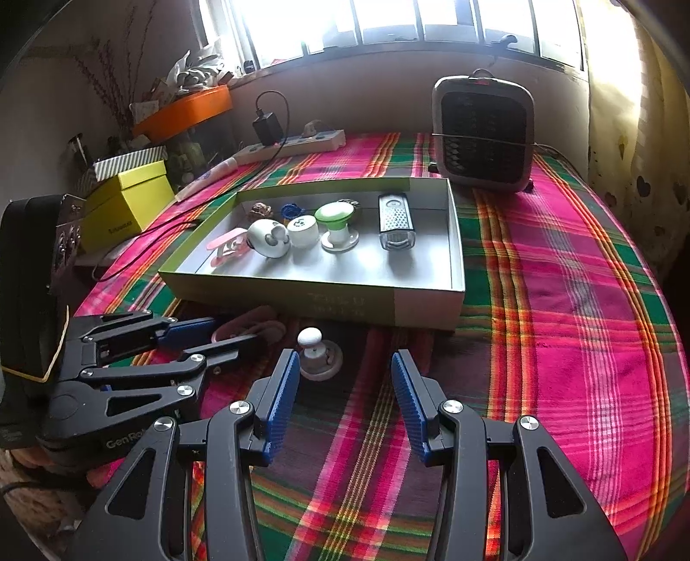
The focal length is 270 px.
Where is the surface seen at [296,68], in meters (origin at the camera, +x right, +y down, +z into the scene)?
(-0.112, -0.537, 0.472)

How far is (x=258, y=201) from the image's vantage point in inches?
11.29

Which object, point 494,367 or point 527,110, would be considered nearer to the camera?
point 494,367

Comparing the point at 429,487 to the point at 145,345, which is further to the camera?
the point at 145,345

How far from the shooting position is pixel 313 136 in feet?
1.534

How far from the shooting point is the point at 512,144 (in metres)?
0.202

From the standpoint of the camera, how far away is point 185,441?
0.061m

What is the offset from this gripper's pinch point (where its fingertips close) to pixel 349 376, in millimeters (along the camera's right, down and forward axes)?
(3, 13, 15)

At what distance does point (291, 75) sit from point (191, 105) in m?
0.252

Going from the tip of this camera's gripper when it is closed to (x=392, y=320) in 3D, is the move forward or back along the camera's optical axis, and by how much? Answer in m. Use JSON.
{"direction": "forward", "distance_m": 0.025}

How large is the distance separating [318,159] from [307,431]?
42.2 cm

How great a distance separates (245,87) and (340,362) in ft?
2.416

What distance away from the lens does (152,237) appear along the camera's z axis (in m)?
0.355

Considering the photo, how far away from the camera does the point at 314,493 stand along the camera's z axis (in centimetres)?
10.0

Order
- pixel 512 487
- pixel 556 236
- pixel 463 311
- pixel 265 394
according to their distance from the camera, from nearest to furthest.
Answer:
pixel 512 487 → pixel 265 394 → pixel 463 311 → pixel 556 236

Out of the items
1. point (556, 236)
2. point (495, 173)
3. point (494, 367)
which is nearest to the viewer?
point (494, 367)

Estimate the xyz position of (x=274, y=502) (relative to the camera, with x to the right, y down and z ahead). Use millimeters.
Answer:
(-34, 106, 98)

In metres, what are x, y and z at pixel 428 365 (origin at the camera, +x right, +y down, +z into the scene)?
(0.048, 0.042, 0.140)

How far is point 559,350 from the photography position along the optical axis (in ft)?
0.399

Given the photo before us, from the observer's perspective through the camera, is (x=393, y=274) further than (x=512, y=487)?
Yes

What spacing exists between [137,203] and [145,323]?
409 mm

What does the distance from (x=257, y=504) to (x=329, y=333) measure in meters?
0.112

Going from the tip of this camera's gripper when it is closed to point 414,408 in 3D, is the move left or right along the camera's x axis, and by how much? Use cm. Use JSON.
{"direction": "right", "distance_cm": 2.3}

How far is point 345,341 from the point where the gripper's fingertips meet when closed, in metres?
0.031

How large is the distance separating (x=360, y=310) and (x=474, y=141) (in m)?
0.224

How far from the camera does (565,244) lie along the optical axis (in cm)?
18.1

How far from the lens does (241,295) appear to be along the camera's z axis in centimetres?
17.6
